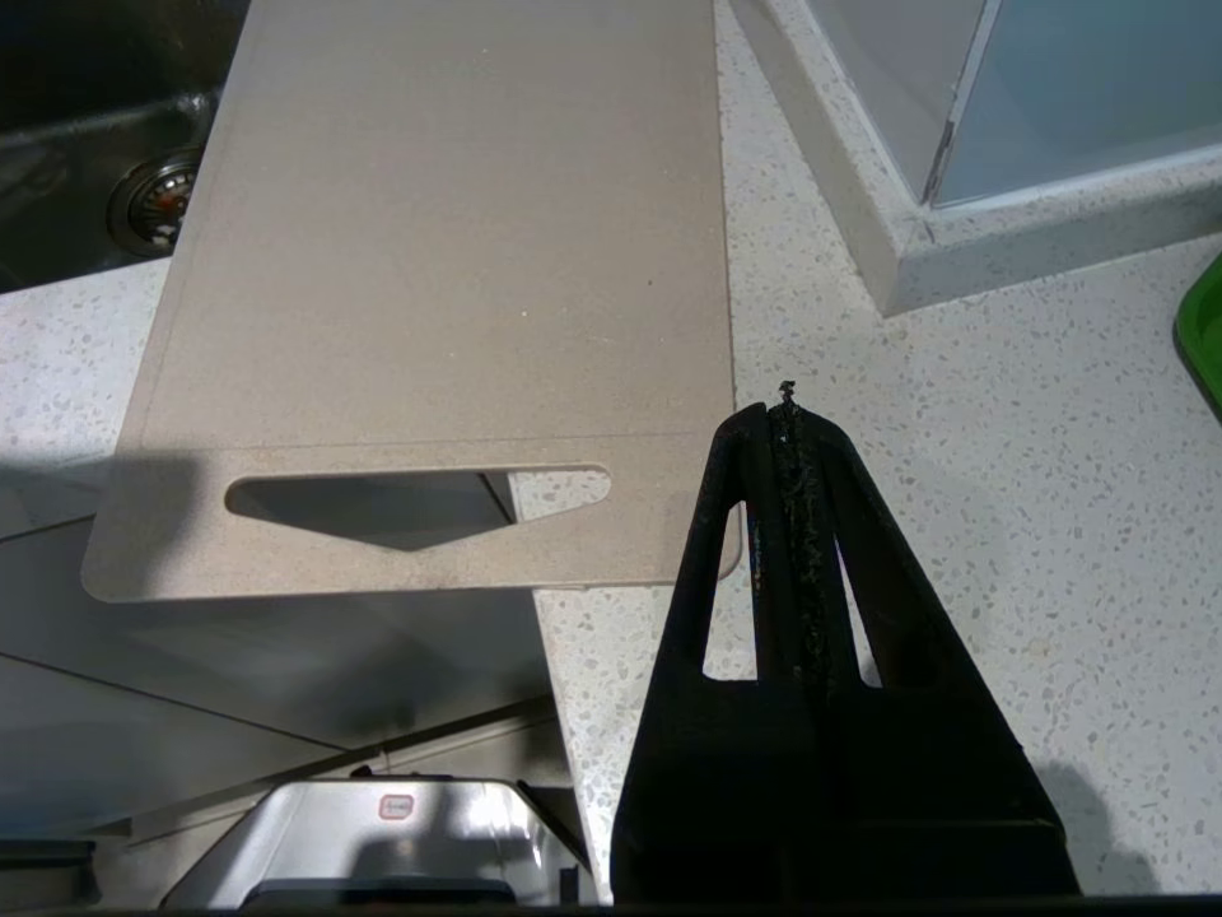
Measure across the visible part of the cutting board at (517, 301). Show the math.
Real span ≈ 26.3 cm
Edge pixels: (161, 301), (728, 301)
Span in pixels = 728 - 161 = 567 px
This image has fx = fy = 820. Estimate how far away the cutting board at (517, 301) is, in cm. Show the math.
Depth = focal length × real span / span in pixels = 820 × 26.3 / 567 = 38.0 cm
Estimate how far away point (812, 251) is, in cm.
38.6
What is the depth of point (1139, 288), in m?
0.377
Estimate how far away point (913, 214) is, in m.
0.338
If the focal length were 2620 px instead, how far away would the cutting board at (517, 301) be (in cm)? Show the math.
Depth = focal length × real span / span in pixels = 2620 × 26.3 / 567 = 121.5 cm
